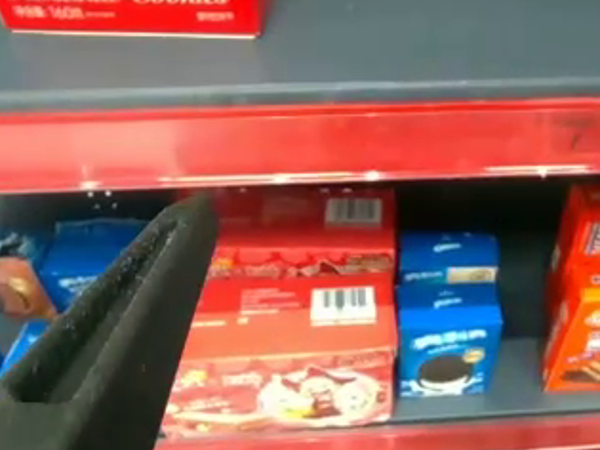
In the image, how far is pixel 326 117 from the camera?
313 millimetres

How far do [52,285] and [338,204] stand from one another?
12.29 inches

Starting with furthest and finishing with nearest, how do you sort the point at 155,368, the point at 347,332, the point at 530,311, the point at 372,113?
the point at 530,311 > the point at 347,332 > the point at 372,113 > the point at 155,368

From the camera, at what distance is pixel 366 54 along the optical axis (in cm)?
34.1

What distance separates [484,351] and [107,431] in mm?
533

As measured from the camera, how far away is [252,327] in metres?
0.550

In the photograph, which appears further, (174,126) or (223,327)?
(223,327)

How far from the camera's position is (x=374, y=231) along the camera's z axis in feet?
2.006

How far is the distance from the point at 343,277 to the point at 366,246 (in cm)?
4.6

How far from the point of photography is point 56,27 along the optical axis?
0.383 meters

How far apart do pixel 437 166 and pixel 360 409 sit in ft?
1.122

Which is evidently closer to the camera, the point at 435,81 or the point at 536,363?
the point at 435,81

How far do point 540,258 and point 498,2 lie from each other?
425 mm

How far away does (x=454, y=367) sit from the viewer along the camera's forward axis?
59.0 cm

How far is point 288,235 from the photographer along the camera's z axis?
0.621m

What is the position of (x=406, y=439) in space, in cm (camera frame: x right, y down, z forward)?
(11.0, 22.1, 62.3)

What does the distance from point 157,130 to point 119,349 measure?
25.1 cm

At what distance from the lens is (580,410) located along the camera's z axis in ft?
1.956

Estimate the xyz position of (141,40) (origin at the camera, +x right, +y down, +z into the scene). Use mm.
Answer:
(-85, -102, 371)

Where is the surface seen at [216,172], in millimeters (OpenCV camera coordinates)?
(-42, -27, 341)

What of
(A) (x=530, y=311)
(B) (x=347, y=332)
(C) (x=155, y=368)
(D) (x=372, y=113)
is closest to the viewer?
(C) (x=155, y=368)

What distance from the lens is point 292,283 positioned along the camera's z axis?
1.898 feet

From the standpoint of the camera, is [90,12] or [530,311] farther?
[530,311]
